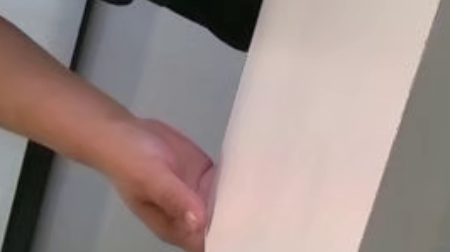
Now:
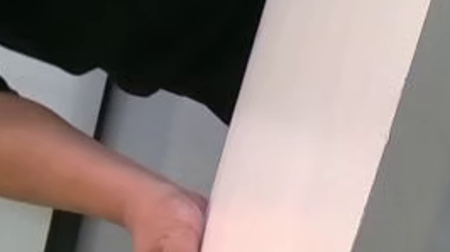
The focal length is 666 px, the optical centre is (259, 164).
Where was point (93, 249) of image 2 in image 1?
[67, 171]
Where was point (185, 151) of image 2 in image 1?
[156, 81]
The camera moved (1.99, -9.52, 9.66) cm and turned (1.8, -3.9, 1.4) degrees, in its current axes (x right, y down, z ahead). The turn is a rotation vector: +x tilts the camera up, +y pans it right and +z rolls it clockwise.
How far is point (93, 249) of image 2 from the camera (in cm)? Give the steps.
Match in image 1: (67, 171)
Lens distortion: small
Corrected for the turn = (67, 171) rotated by (-1.8, 3.9, -1.4) degrees = (116, 196)
Disparity in y = 196 - 249 = -53 px
Pixels from centre = 196 - 164 = 32 px
Depth = (focal length × move down - pixels from centre × move ahead) / disparity = (666 × (-9.52) - 32 × 9.66) / (-53) = (-6340.32 - 309.12) / (-53) = -6649.44 / (-53) = 125.5 cm
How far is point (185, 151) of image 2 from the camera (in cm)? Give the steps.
Match in image 1: (156, 81)
Lens distortion: small
Corrected for the turn = (156, 81) rotated by (-1.8, 3.9, -1.4) degrees = (201, 105)
Disparity in y = 105 - 151 = -46 px
Pixels from centre = 105 - 164 = -59 px
Depth = (focal length × move down - pixels from centre × move ahead) / disparity = (666 × (-9.52) - (-59) × 9.66) / (-46) = (-6340.32 - (-569.94)) / (-46) = -5770.38 / (-46) = 125.4 cm
